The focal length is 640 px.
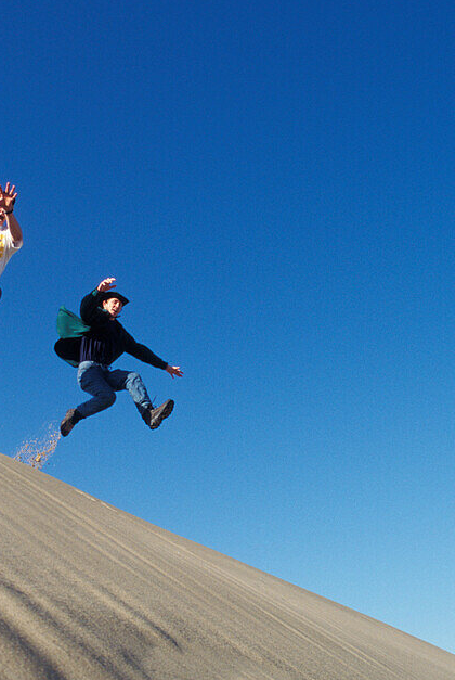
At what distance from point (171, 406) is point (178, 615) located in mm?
3129

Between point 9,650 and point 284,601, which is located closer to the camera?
point 9,650

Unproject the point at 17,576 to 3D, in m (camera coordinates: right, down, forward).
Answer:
(-0.68, 0.77, 1.96)

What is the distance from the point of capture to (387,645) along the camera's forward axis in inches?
171

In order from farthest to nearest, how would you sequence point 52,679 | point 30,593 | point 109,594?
point 109,594 → point 30,593 → point 52,679

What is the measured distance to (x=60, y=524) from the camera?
10.0 feet

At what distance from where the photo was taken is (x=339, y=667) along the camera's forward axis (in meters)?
2.81

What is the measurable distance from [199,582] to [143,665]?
1.56 m

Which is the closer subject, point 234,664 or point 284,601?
point 234,664

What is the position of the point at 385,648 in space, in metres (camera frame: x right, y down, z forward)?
(1.05, 2.05, 4.15)

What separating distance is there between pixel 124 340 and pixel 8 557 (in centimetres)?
373

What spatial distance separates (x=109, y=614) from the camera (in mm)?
1991

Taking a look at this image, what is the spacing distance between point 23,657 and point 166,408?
159 inches

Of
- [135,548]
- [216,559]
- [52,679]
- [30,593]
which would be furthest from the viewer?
[216,559]

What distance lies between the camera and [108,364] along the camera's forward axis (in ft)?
18.4

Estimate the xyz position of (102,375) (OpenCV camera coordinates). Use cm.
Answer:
(-110, 32, 556)

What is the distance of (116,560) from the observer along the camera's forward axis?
2.81m

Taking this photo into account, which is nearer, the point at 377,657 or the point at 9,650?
the point at 9,650

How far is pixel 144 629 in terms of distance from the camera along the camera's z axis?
1.99 m

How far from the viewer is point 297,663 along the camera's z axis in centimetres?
252

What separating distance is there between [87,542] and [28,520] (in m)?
0.30

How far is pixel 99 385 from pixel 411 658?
322 centimetres

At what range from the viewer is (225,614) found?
2764mm
